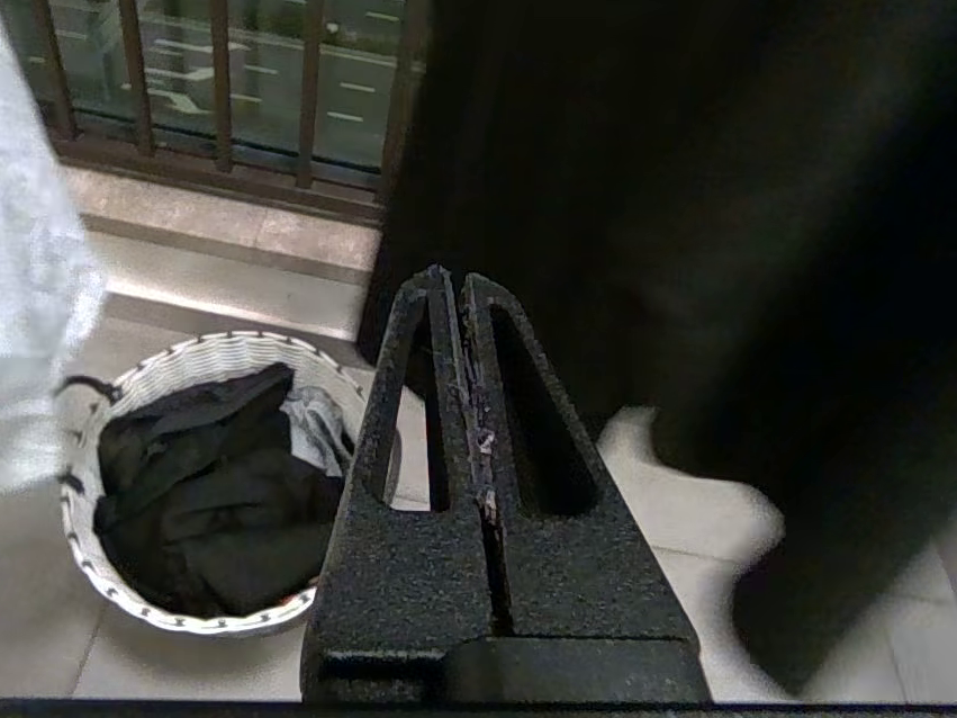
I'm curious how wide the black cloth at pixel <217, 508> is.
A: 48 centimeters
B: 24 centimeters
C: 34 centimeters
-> B
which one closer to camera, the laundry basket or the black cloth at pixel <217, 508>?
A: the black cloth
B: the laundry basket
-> A
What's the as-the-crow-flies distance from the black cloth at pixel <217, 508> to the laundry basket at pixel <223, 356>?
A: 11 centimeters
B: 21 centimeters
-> B
